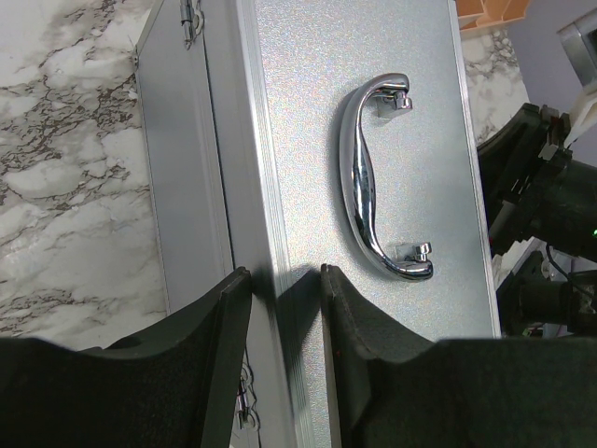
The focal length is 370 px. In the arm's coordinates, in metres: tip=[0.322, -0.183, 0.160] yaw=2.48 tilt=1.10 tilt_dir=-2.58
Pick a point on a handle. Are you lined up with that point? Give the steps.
Handle: pixel (359, 177)
Spot straight below the gripper: (284, 274)
Gap right in the image ≈ 0.025 m
Gap up in the image ≈ 0.040 m
Image right, in the arm's axes = (cos(yaw), sin(yaw)) = (cos(2.48), sin(2.48)) = (-0.789, 0.614)
Image up, in the arm's axes = (-sin(yaw), cos(yaw)) = (-0.614, -0.789)
Move = gap right * image right + gap up * image up = 0.025 * (-0.789, 0.614) + 0.040 * (-0.614, -0.789) = (-0.044, -0.016) m
Target = tip + move = (0.322, -0.183) + (-0.044, -0.016) = (0.278, -0.199) m
Distance to move = sqrt((-0.044)^2 + (-0.016)^2) = 0.047 m
Lined up (within 0.02 m)? 0.047 >= 0.02, so no
